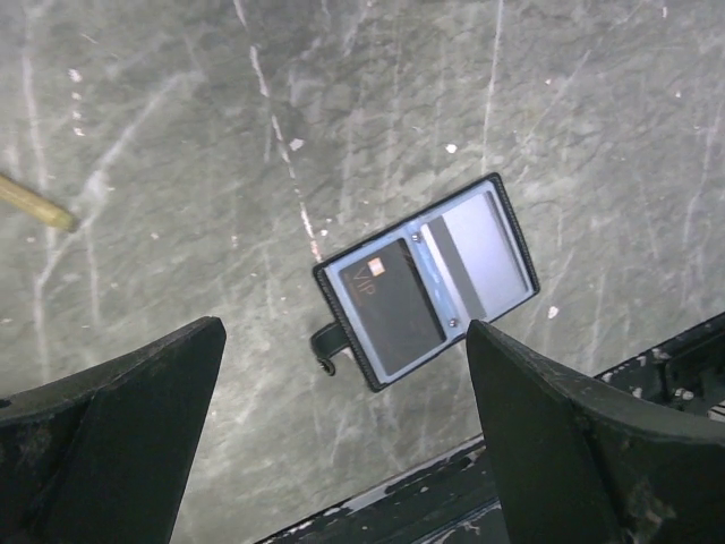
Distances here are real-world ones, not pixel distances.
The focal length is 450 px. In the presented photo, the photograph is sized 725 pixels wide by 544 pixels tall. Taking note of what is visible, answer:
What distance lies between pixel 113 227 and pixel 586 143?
13.80 inches

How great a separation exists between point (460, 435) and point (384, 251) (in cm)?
16.5

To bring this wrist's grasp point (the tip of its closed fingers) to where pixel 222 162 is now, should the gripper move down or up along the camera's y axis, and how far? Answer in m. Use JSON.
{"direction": "up", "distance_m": 0.089}

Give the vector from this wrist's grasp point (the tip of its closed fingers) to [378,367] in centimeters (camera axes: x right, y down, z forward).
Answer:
(1.1, 4.8, 17.0)

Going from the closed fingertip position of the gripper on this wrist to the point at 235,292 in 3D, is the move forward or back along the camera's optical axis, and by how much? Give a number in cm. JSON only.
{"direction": "forward", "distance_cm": 13.9}

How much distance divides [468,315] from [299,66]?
0.209 metres

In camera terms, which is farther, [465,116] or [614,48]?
[614,48]

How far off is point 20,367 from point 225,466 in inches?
5.47

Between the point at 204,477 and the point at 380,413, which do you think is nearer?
the point at 204,477

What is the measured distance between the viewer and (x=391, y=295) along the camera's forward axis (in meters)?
0.313

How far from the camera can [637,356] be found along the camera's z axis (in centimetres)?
40.0

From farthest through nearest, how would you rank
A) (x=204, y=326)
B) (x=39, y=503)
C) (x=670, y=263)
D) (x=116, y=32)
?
(x=670, y=263) → (x=116, y=32) → (x=204, y=326) → (x=39, y=503)

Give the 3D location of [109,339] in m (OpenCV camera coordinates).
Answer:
(-0.155, 0.040, 0.270)

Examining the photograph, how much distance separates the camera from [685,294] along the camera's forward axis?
40.8 centimetres

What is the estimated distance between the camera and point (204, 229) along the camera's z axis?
0.279 metres

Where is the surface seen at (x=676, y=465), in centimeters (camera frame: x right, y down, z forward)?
(3.6, 2.2, 5.0)

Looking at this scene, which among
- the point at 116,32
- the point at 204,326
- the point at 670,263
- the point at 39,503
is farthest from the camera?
the point at 670,263

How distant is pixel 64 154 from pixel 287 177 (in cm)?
12.8

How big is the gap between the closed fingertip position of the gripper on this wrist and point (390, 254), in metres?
0.164

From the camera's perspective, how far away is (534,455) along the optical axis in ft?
0.298

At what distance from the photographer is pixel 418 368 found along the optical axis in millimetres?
336

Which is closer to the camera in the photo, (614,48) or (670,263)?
(614,48)

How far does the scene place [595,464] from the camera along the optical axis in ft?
0.221

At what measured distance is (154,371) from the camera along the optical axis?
3.99 inches

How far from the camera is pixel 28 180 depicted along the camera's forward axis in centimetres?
24.8

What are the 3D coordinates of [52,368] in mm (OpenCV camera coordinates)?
(-185, 56, 263)

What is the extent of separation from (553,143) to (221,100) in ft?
0.813
